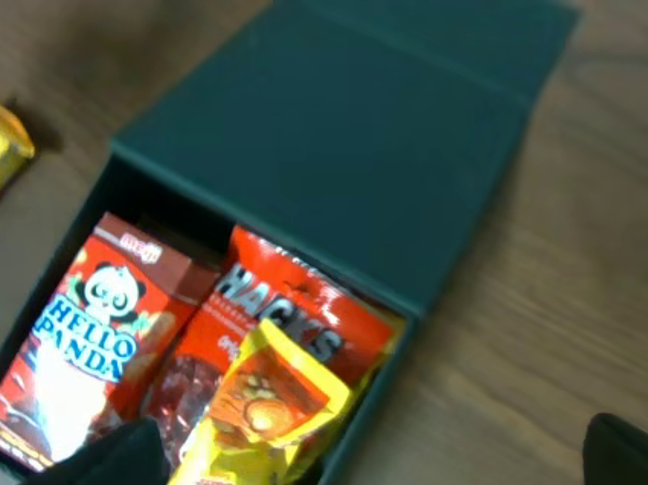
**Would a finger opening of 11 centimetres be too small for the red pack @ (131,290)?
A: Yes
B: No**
B

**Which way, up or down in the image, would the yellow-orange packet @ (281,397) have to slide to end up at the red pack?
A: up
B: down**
A

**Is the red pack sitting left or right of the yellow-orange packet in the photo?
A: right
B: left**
B

